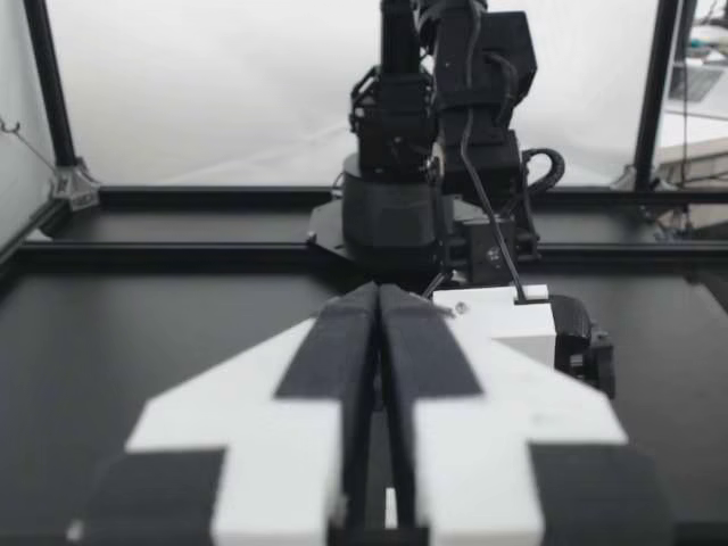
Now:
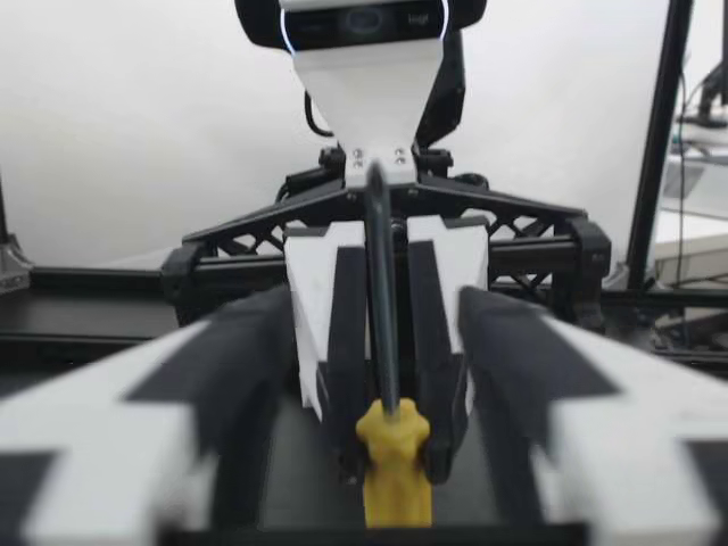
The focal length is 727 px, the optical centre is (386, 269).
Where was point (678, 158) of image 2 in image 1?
[699, 62]
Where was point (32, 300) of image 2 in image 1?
[103, 215]
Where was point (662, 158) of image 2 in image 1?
[667, 65]
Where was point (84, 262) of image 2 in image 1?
[143, 180]
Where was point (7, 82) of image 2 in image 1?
[66, 19]
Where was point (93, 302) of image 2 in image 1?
[156, 215]
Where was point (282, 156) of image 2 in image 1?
[315, 77]
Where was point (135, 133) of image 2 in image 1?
[182, 61]
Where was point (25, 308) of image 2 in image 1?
[98, 222]
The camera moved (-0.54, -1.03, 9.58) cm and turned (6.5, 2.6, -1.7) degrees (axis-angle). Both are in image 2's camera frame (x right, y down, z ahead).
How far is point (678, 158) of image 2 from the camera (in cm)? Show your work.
Match in image 1: (699, 62)
Lens distortion: small
Corrected for the turn = (699, 62) rotated by (-6.5, -2.6, 1.7) degrees = (658, 160)
Parallax in x = 658 − 678 = -20 px
Pixels from centre = 658 − 386 = 272 px
Depth = (focal length × move right − pixels from centre × move ahead) / parallax = (727 × (-0.54) − 272 × 9.58) / (-20) = (-392.58 − 2605.76) / (-20) = -2998.34 / (-20) = 149.9 cm
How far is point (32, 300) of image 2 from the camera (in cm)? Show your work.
Match in image 1: (103, 215)
Lens distortion: small
Corrected for the turn = (103, 215) rotated by (-6.5, -2.6, 1.7) degrees = (66, 288)
Parallax in x = 66 − 32 = 34 px
Pixels from centre = 66 − 386 = -320 px
Depth = (focal length × move right − pixels from centre × move ahead) / parallax = (727 × (-0.54) − (-320) × 9.58) / 34 = (-392.58 − (-3065.6)) / 34 = 2673.02 / 34 = 78.6 cm
